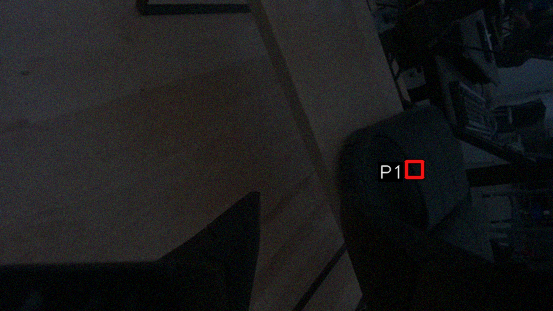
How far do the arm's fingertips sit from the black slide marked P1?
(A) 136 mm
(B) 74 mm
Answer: (A) 136 mm
